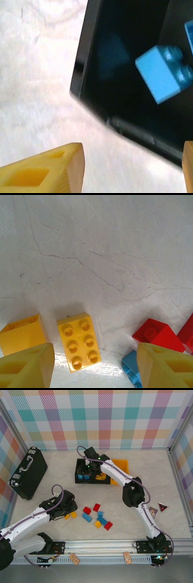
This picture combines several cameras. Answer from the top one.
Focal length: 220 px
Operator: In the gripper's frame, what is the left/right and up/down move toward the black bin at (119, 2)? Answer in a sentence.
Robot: Centering the claw on the black bin at (119, 2) means moving it 7 millimetres left and 52 millimetres up.
